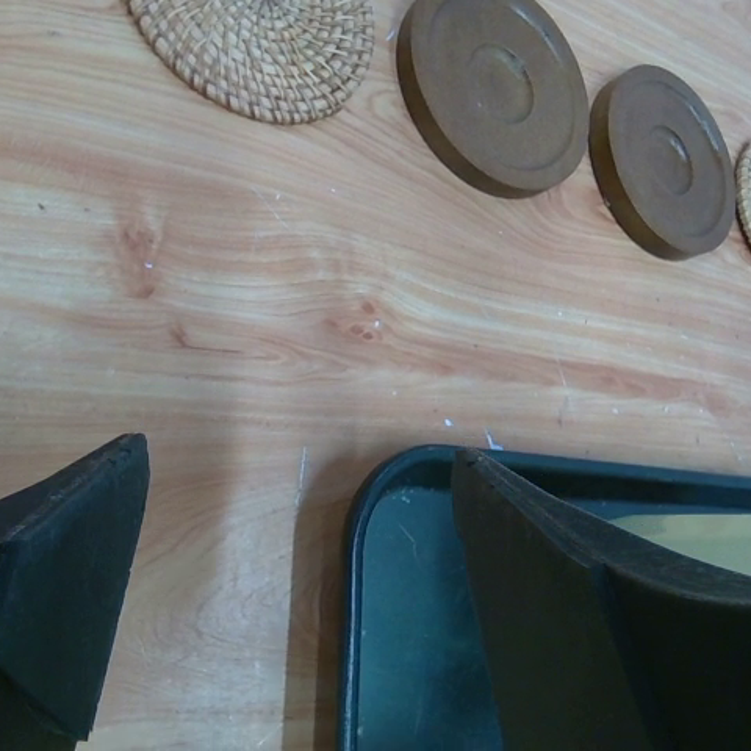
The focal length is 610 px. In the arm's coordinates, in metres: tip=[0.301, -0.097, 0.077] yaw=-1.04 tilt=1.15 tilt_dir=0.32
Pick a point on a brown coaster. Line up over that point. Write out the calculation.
Brown coaster: at (657, 147)
Where the gripper would land: (216, 474)
Offset right in the picture ≈ 0.237 m
Offset up in the picture ≈ 0.189 m
Picture right, in the arm's axes = (cos(yaw), sin(yaw)) = (cos(-1.04), sin(-1.04)) = (0.506, -0.862)
Picture up, in the arm's axes = (-sin(yaw), cos(yaw)) = (0.862, 0.506)
Move = offset right × picture right + offset up × picture up = 0.237 × (0.506, -0.862) + 0.189 × (0.862, 0.506) = (0.283, -0.109) m
New position = tip + move = (0.301, -0.097) + (0.283, -0.109) = (0.584, -0.206) m
Distance to move = √(0.283² + (-0.109)²) = 0.303 m
Lined up before moving (within 0.02 m)? 0.303 ≥ 0.02, so no
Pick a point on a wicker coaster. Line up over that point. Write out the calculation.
Wicker coaster: at (279, 61)
Where the gripper would land: (216, 474)
Offset right in the picture ≈ 0.013 m
Offset up in the picture ≈ 0.160 m
Picture right, in the arm's axes = (cos(yaw), sin(yaw)) = (cos(-1.04), sin(-1.04)) = (0.506, -0.862)
Picture up, in the arm's axes = (-sin(yaw), cos(yaw)) = (0.862, 0.506)
Move = offset right × picture right + offset up × picture up = 0.013 × (0.506, -0.862) + 0.160 × (0.862, 0.506) = (0.144, 0.070) m
New position = tip + move = (0.301, -0.097) + (0.144, 0.070) = (0.445, -0.027) m
Distance to move = √(0.144² + 0.070²) = 0.160 m
Lined up before moving (within 0.02 m)? 0.160 ≥ 0.02, so no
